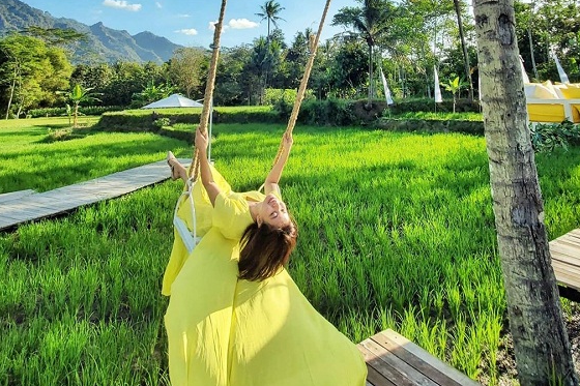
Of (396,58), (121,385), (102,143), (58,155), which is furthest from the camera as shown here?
(396,58)

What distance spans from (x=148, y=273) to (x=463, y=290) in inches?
85.4

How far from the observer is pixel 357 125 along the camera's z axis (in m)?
16.0

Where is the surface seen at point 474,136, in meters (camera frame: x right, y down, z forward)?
(4.72, -1.46, 9.97)

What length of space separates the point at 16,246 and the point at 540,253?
405 centimetres

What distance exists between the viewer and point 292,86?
3828 cm

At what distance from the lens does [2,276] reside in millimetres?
2810

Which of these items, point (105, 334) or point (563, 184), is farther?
point (563, 184)

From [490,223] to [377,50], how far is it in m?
20.2

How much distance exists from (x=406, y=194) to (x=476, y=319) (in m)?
2.63

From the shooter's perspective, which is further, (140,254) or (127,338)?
(140,254)

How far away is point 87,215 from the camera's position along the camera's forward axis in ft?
14.0

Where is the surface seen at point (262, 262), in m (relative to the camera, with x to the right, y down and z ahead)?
(-0.08, 0.21, 1.16)

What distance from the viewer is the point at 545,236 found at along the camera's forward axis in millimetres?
1421

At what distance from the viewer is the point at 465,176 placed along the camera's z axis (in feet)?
17.4

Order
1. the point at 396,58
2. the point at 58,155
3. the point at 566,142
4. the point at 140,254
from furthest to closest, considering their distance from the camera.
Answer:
1. the point at 396,58
2. the point at 58,155
3. the point at 566,142
4. the point at 140,254

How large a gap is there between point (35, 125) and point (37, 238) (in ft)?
79.2

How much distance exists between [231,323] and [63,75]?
45.4m

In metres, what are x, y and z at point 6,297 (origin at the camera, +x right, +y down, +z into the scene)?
(-1.85, 0.68, 2.48)

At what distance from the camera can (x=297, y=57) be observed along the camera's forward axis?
44.1m

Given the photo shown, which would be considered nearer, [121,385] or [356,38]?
[121,385]

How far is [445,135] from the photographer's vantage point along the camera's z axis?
1048 centimetres

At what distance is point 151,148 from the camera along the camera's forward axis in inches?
434
